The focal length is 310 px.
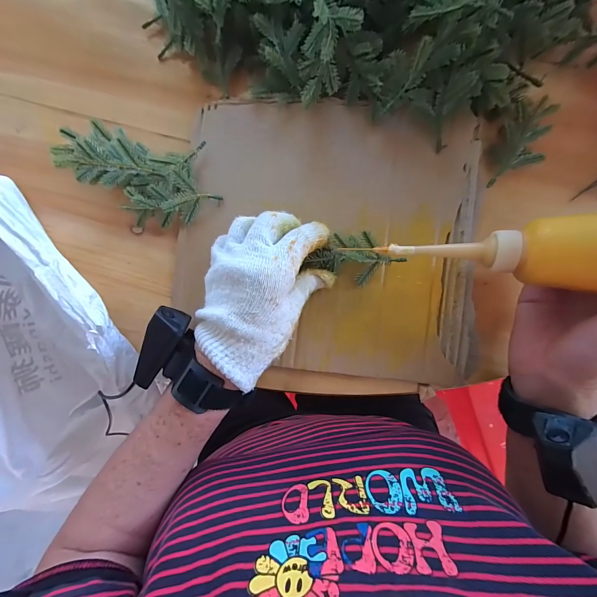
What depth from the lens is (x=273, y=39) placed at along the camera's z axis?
287mm

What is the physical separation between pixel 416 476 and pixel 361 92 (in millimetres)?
329

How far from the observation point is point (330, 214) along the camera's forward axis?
0.299 metres

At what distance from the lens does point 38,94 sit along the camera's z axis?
34.8 cm

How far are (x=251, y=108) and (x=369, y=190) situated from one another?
0.462 ft

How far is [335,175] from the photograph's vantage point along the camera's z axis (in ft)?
0.976

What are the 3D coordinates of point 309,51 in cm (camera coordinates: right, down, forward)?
(0.8, -19.7, 26.3)

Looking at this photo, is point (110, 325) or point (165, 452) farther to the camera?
point (110, 325)

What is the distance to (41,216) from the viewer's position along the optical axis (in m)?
0.319

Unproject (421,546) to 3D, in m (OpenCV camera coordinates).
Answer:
(0.078, 0.158, 0.184)

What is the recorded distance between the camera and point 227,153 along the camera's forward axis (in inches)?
12.06

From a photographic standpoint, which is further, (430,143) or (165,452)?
(430,143)

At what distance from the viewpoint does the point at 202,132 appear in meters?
0.314

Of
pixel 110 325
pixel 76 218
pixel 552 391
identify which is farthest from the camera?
pixel 76 218

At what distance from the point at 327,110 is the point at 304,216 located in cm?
9.9

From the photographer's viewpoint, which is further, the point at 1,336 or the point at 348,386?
the point at 1,336

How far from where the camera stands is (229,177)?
0.998 feet

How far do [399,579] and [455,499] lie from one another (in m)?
0.075

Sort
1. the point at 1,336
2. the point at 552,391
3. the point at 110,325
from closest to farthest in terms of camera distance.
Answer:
the point at 552,391 → the point at 110,325 → the point at 1,336

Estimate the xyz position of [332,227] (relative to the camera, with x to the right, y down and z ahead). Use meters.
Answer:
(0.032, -0.067, 0.300)

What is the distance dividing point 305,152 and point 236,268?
0.144m

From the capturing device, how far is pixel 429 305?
28.3 centimetres

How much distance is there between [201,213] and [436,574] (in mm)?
330
